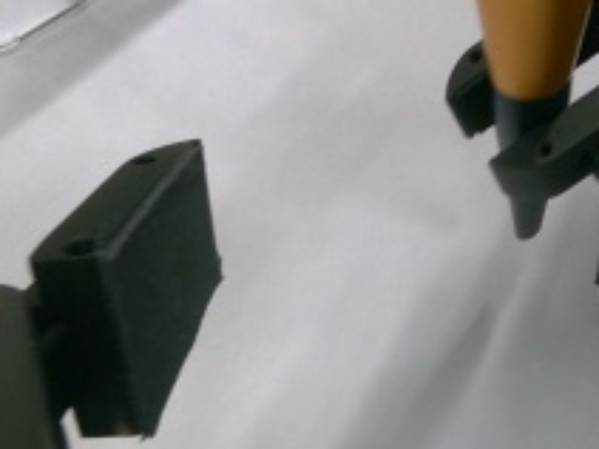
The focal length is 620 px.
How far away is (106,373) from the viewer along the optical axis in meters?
0.084

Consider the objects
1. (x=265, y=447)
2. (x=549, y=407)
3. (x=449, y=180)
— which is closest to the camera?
(x=265, y=447)

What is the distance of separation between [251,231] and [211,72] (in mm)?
74

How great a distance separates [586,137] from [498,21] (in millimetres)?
40

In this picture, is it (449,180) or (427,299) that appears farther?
(449,180)

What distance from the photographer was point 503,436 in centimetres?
20.0

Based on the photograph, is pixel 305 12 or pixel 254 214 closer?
pixel 254 214

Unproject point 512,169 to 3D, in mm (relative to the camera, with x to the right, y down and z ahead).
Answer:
(47, -12, 133)

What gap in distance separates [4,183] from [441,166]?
161mm

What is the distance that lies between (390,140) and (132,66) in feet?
0.344

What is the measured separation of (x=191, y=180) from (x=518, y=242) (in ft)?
0.577

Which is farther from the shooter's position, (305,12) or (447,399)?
(305,12)

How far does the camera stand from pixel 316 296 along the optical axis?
212 mm

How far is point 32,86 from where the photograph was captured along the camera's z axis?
233 mm

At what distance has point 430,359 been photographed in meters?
0.209

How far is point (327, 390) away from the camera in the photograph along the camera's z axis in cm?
19.6

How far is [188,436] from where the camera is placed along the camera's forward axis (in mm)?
181

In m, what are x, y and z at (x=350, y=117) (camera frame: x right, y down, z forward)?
(0.022, -0.044, 0.258)

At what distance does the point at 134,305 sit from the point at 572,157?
0.096m

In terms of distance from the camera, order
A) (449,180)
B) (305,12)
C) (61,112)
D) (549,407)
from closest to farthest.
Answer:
1. (549,407)
2. (61,112)
3. (449,180)
4. (305,12)

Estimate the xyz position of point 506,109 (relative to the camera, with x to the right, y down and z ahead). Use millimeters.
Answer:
(44, -24, 128)

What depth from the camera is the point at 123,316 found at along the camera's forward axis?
82mm

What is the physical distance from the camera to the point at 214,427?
0.604 ft
